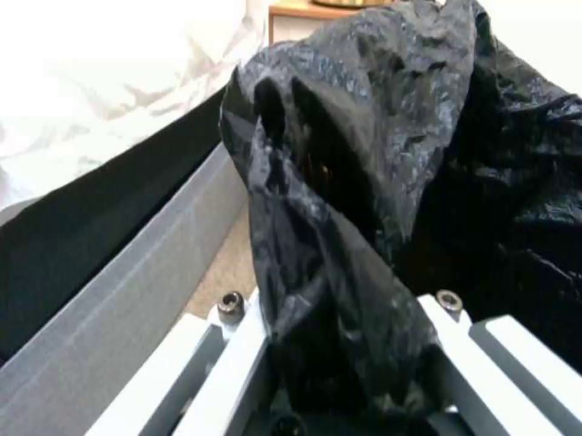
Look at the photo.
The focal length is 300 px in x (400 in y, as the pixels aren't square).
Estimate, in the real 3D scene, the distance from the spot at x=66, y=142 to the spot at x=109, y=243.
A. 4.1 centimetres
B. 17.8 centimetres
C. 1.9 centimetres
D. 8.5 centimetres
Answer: B
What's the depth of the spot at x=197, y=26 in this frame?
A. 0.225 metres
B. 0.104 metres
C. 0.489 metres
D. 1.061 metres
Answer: C
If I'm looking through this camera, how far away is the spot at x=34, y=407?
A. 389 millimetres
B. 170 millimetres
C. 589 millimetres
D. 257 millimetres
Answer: A
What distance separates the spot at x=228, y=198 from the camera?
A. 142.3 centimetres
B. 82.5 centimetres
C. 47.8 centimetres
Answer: B
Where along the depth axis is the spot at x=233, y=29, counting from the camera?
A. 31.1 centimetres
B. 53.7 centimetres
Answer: B
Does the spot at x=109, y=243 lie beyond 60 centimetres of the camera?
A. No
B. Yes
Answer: A
